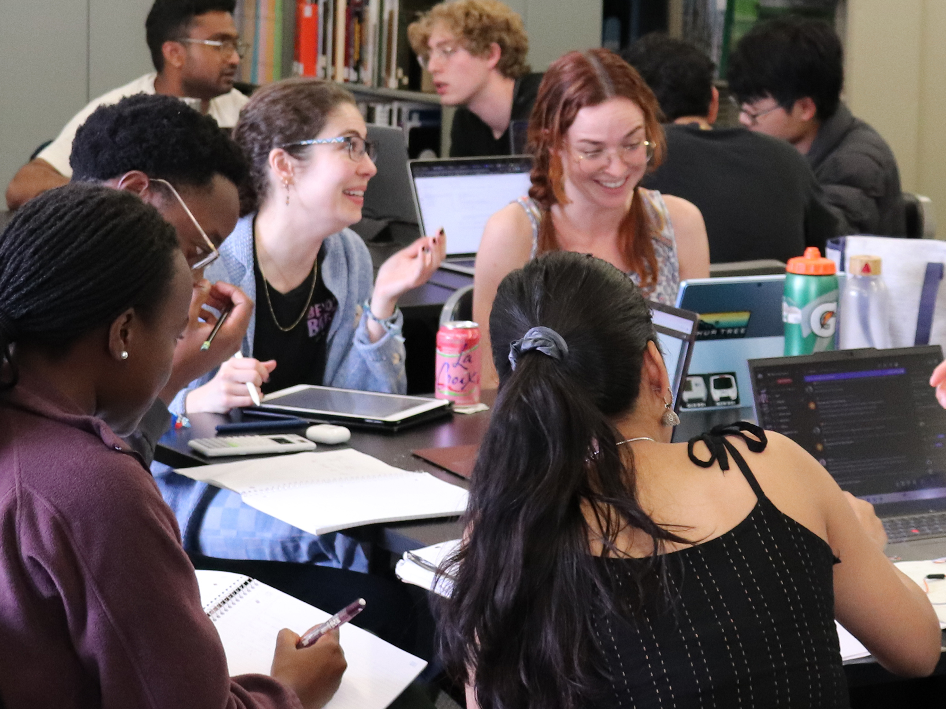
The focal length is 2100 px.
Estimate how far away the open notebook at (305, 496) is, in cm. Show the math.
Edges: (176, 471), (467, 501)
Actual size ~ 39.0 cm
Size in pixels = sqrt((467 - 176)**2 + (501 - 471)**2) = 293 px
Distance = focal length * actual size / size in pixels = 2100 * 39.0 / 293 = 279.5 cm
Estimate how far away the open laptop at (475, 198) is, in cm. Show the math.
Edges: (412, 181), (530, 181)
Actual size ~ 25.5 cm
Size in pixels = 530 - 412 = 118 px
Distance = focal length * actual size / size in pixels = 2100 * 25.5 / 118 = 453.8 cm
